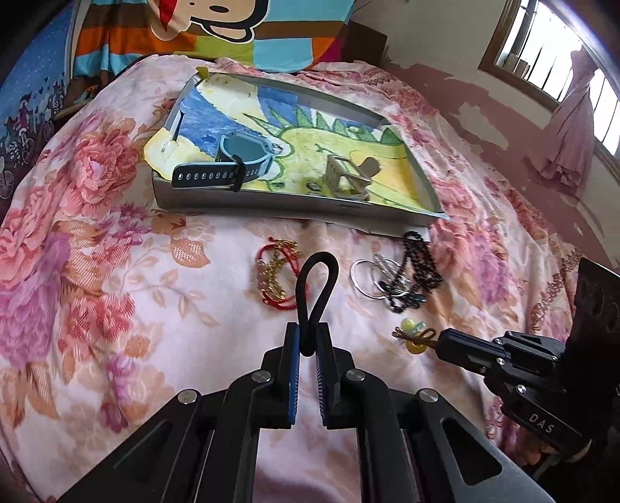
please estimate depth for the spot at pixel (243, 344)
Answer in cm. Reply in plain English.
It's about 15.1 centimeters away.

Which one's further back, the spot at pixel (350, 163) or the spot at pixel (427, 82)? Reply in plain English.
The spot at pixel (427, 82) lies farther out.

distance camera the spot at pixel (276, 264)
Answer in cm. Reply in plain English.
Close to 19.5 centimeters.

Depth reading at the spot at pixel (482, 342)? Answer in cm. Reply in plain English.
Roughly 13.0 centimeters from the viewpoint.

